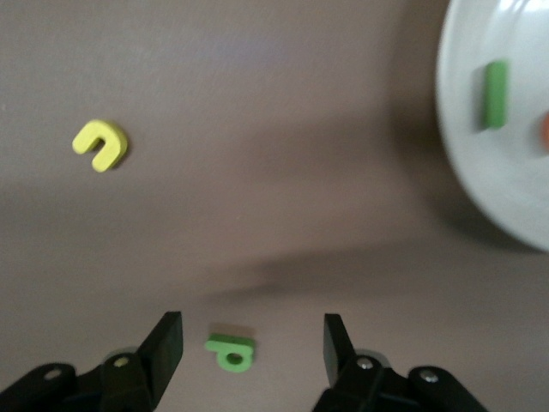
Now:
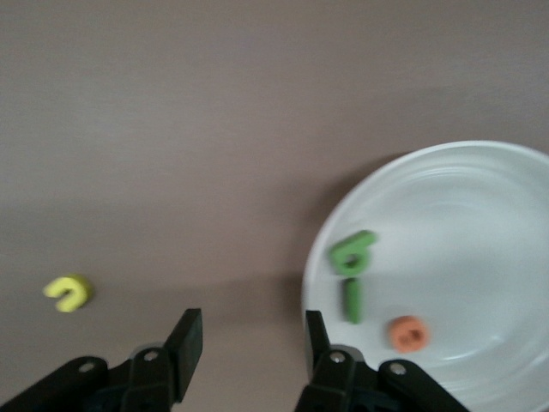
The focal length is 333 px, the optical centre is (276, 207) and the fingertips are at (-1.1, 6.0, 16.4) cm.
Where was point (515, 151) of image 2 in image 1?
out of view
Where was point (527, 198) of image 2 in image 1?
out of view
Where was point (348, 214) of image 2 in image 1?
out of view
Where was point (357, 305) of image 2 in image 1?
[500, 94]
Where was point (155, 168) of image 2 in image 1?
out of view
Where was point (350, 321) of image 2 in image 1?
[489, 127]
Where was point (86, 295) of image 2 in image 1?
[123, 147]
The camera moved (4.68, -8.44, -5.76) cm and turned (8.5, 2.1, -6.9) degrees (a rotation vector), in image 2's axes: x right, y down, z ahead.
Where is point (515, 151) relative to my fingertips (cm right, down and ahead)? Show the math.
In image 1: out of view, so can't triangulate
Depth by eye ~ 19.8 cm
Right of the camera ~ 14.4 cm
Down from the camera ~ -3.4 cm
From the fingertips = (right, down, depth) - fingertips = (14.4, -3.4, 19.8) - (-1.1, 6.0, 16.4) = (15.5, -9.4, 3.4) cm
Between the fingers? no
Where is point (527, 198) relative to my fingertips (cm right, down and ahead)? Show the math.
In image 1: out of view, so can't triangulate
Depth by eye ~ 21.2 cm
Right of the camera ~ 16.2 cm
Down from the camera ~ -0.6 cm
From the fingertips = (right, down, depth) - fingertips = (16.2, -0.6, 21.2) - (-1.1, 6.0, 16.4) = (17.3, -6.6, 4.8) cm
Between the fingers? no
